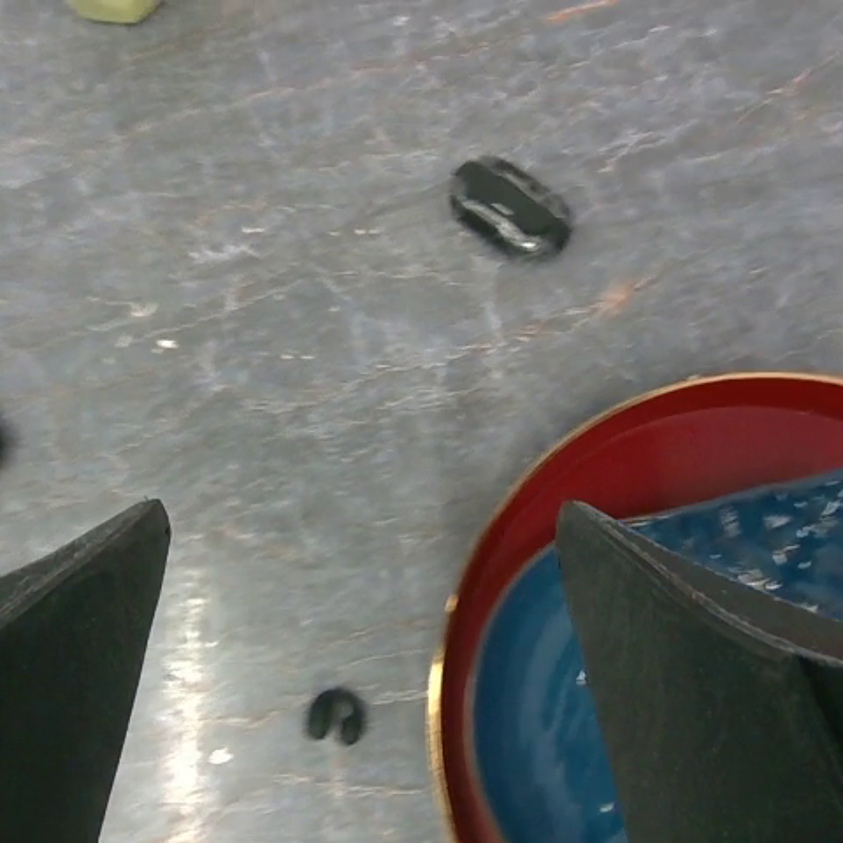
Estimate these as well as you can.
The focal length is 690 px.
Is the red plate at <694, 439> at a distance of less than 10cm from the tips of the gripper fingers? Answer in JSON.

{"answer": false}

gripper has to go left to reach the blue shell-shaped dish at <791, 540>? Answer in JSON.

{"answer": false}

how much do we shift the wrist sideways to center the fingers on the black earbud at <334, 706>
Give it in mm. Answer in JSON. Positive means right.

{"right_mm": -14}

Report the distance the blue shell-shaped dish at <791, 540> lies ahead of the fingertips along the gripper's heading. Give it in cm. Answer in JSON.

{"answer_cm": 6.5}

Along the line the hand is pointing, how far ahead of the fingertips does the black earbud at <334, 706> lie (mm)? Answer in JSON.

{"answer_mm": 23}

